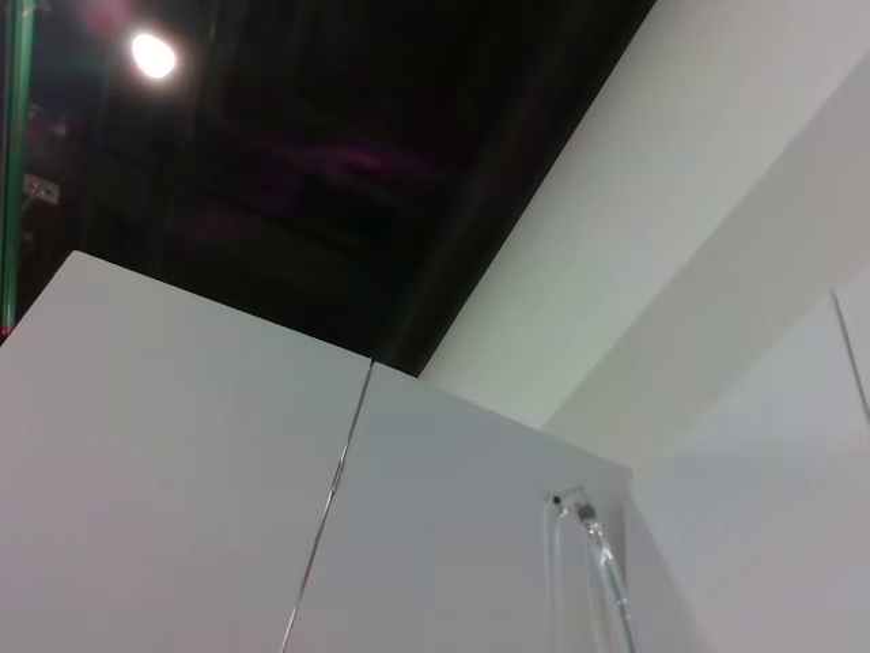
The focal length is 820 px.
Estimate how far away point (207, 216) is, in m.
3.708
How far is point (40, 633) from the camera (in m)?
0.748
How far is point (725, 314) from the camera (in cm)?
130.9
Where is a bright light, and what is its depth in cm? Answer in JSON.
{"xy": [152, 53], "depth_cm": 314.5}
